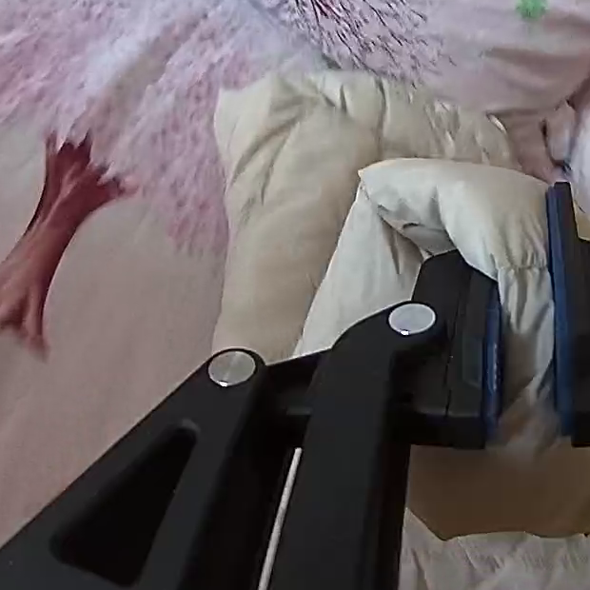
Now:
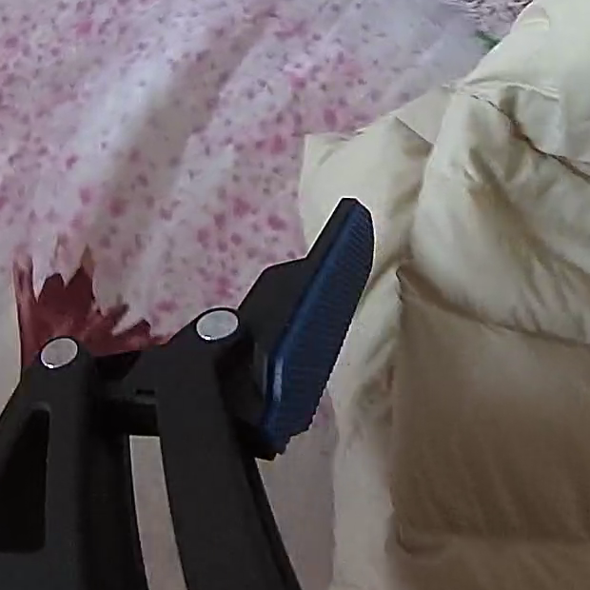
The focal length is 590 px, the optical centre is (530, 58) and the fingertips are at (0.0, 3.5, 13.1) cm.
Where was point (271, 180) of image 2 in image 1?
[193, 115]
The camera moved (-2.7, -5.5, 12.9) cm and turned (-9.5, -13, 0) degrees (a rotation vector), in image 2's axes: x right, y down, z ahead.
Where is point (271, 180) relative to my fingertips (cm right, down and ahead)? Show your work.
In image 1: (193, 115)
Lens distortion: large, but it mostly cancels out here
With the camera's turn undone = (193, 115) rotated by (9.5, 13, 0) degrees = (353, 16)
Parallax in y = 16 − 180 = -164 px
Pixels from centre = 16 − 58 = -42 px
Depth = (focal length × move down − pixels from centre × move ahead) ÷ parallax = (590 × (-5.5) − (-42) × 12.9) ÷ (-164) = (-3245 − (-541.8)) ÷ (-164) = -2703.2 ÷ (-164) = 16.5 cm
Right of the camera ≈ -7.9 cm
Down from the camera ≈ 3.7 cm
Offset = (right, down, depth) − fingertips = (-7.9, 3.7, 16.5) − (0.0, 3.5, 13.1) = (-7.9, 0.2, 3.4) cm
Between the fingers? no
